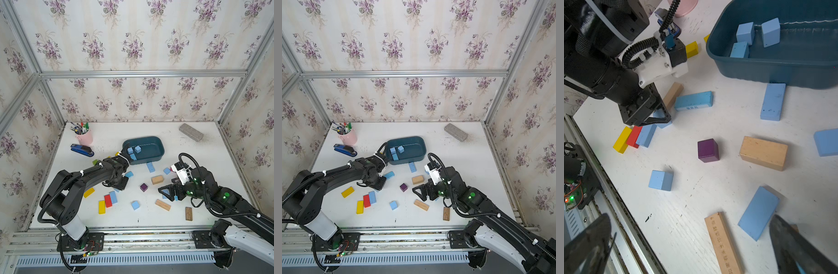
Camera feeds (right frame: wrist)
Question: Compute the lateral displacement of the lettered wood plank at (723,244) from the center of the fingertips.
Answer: right by 4.4 cm

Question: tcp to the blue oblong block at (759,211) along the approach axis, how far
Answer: roughly 8.2 cm

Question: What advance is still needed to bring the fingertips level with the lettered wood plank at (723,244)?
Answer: roughly 6.6 cm

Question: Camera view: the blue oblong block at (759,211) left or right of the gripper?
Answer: right

